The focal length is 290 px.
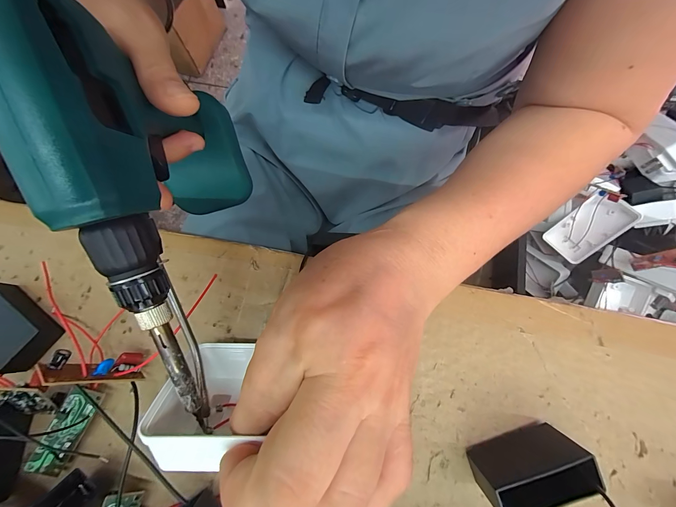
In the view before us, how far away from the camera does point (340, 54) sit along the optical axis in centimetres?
18.8

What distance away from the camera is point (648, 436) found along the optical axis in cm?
15.7

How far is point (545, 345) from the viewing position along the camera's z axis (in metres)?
0.169

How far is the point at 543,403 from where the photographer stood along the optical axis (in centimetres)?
16.3

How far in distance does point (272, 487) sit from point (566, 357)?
0.578ft

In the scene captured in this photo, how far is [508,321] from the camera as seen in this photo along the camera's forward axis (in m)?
0.174

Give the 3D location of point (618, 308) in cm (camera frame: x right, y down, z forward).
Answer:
(37.9, 7.4, 39.0)

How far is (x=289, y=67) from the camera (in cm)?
28.3

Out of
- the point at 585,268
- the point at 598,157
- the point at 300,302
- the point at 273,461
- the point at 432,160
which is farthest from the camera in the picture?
the point at 585,268

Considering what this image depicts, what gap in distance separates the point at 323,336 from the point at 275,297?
92 mm

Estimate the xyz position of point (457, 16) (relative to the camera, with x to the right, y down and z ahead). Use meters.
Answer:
(0.061, -0.122, 0.148)

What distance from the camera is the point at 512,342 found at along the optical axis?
171 mm

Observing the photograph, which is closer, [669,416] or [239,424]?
[239,424]

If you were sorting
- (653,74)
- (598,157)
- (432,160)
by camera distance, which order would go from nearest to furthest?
1. (653,74)
2. (598,157)
3. (432,160)

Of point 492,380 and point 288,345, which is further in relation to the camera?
point 492,380

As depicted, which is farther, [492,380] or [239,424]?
[492,380]

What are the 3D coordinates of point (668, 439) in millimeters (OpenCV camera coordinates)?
(180, 102, 157)

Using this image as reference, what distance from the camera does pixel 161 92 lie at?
13.9 cm

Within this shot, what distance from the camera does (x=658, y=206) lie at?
352 mm

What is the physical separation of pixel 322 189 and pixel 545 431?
308 mm

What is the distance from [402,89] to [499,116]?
20.4cm

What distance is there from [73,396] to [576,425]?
10.82 inches

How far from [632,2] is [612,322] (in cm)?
16.7
